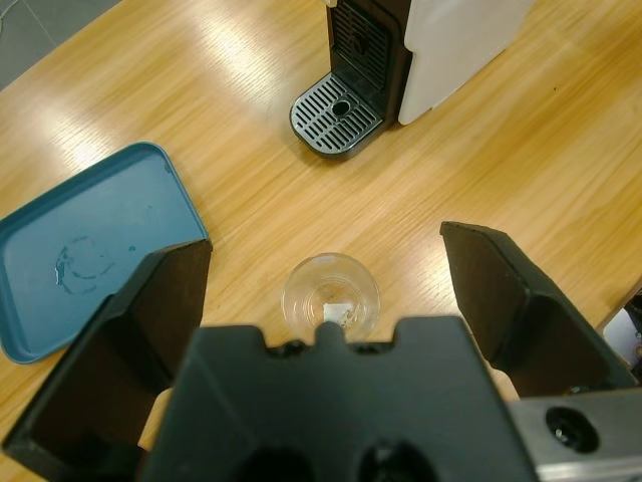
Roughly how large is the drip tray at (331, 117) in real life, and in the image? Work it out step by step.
Actual size ≈ 7.5 cm
Edge pixels: (307, 143), (356, 94)
Size in the image = √((356 − 307)² + (143 − 94)²) = 69 px
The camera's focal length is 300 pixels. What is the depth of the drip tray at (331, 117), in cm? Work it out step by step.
Depth = focal length × actual size ÷ size in the image = 300 × 7.5 ÷ 69 = 32.6 cm
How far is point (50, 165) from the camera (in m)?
0.35
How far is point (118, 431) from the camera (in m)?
0.07
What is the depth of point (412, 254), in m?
0.30
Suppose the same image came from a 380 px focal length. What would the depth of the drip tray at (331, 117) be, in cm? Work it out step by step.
Depth = focal length × actual size ÷ size in the image = 380 × 7.5 ÷ 69 = 41.3 cm
